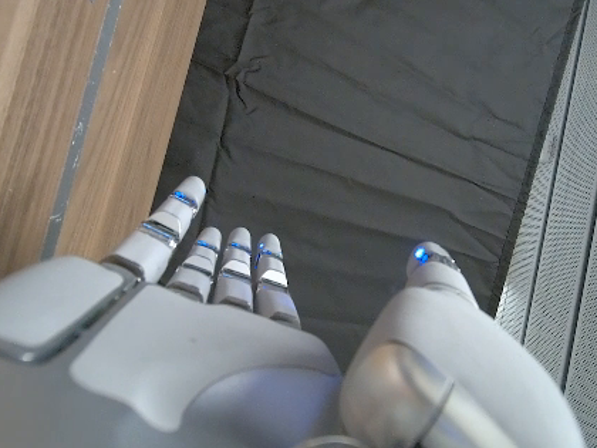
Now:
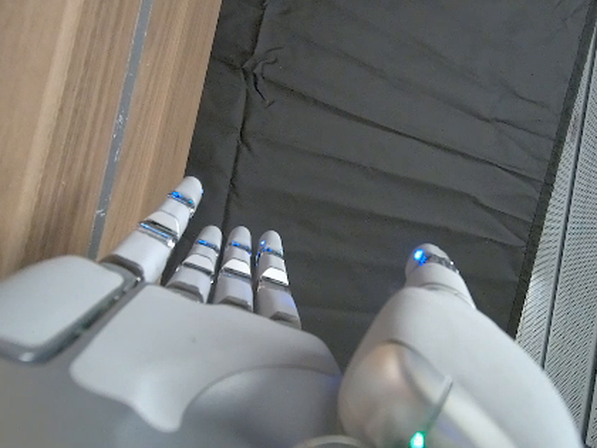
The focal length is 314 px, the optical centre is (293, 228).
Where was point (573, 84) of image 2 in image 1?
[547, 108]
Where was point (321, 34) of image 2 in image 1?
[305, 46]
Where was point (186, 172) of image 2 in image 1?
[163, 176]
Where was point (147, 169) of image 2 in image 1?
[113, 174]
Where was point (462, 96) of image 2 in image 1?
[441, 113]
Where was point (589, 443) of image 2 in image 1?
hidden
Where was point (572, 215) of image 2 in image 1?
[548, 232]
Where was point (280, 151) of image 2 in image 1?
[260, 158]
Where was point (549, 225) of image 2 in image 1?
[525, 241]
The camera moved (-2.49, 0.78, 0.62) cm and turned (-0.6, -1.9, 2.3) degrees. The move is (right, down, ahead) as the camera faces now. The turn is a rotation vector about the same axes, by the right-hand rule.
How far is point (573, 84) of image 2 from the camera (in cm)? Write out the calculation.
Match in image 1: (547, 108)
Lens distortion: small, but non-square pixels can throw off triangulation
Depth ~ 77.7 cm
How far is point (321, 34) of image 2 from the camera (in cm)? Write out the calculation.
Match in image 1: (305, 46)
Lens distortion: small, but non-square pixels can throw off triangulation
Depth ~ 62.8 cm
